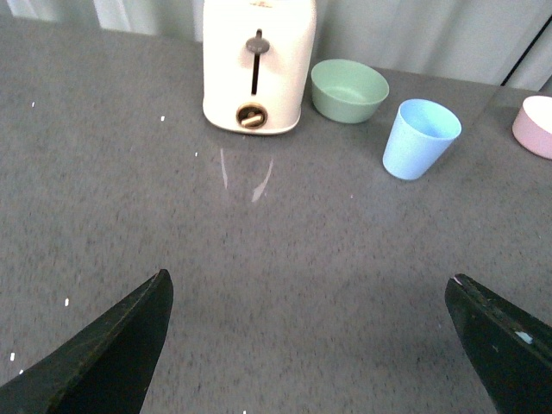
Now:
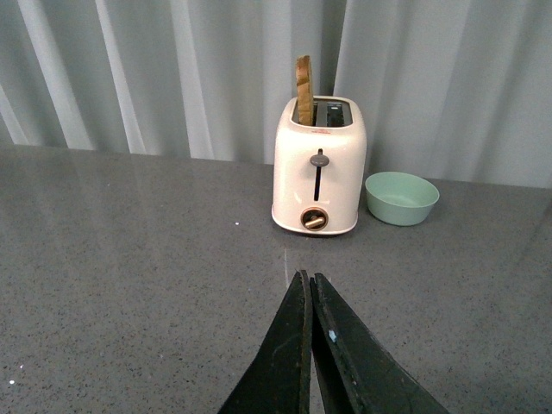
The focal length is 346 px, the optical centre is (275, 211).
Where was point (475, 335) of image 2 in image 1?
[405, 240]
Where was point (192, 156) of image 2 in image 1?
[103, 25]
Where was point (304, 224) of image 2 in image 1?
[240, 122]
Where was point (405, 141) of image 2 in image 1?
[358, 21]
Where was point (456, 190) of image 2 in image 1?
[405, 82]
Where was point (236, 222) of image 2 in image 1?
[162, 117]
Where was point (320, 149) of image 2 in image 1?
[259, 30]
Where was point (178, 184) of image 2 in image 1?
[87, 64]
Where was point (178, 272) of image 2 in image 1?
[93, 179]
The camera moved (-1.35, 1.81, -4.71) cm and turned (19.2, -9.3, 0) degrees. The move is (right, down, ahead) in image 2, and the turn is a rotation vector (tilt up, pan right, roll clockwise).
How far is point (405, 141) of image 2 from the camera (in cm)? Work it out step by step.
Same point in image 1: (358, 21)
Lens distortion: small
Corrected for the turn = (358, 21) rotated by (-19.2, 9.3, 0) degrees = (407, 147)
Shift in y = 147 − 141 = 6 px, too small to triangulate
Depth ≈ 68.5 cm
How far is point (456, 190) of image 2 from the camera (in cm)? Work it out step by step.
Same point in image 1: (405, 82)
Lens distortion: small
Corrected for the turn = (405, 82) rotated by (-19.2, 9.3, 0) degrees = (463, 199)
Shift in y = 199 − 190 = 9 px, too small to triangulate
Depth ≈ 67.5 cm
